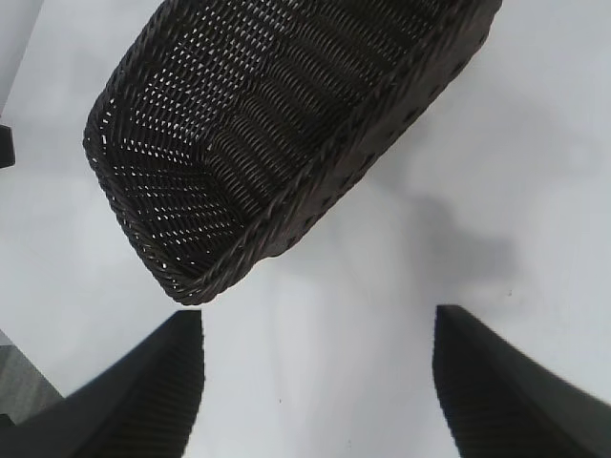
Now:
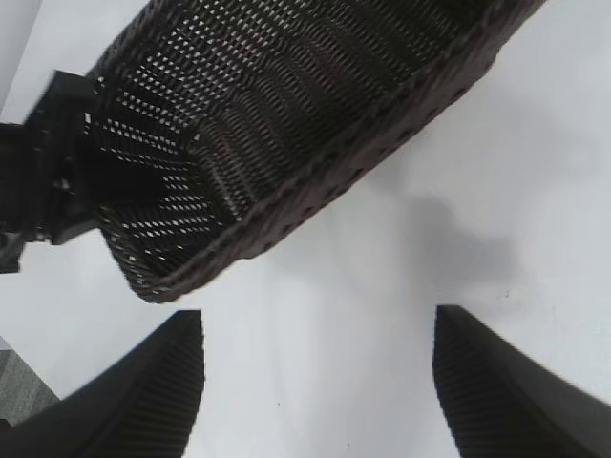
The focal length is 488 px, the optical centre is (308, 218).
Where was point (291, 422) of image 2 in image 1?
[292, 420]
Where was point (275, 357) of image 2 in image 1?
[277, 355]
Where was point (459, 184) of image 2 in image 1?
[461, 184]
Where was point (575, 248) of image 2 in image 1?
[577, 248]
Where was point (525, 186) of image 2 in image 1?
[527, 186]
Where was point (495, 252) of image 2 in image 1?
[497, 252]
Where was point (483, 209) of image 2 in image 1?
[485, 209]
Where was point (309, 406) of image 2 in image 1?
[310, 405]
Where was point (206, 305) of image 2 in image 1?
[209, 303]
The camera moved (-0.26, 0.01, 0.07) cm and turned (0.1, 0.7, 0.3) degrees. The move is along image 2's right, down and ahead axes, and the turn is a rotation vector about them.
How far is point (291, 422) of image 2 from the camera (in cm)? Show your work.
In image 1: (292, 420)
Lens distortion: small
Corrected for the turn = (292, 420) rotated by (-0.1, -0.7, -0.3) degrees = (287, 421)
Shift in x = 287 - 291 = -4 px, too small to triangulate
Depth by eye ≈ 34.1 cm
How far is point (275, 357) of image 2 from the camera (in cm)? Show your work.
In image 1: (277, 355)
Lens distortion: small
Corrected for the turn = (277, 355) rotated by (-0.1, -0.7, -0.3) degrees = (272, 356)
Shift in x = 272 - 275 = -3 px, too small to triangulate
Depth by eye ≈ 35.8 cm
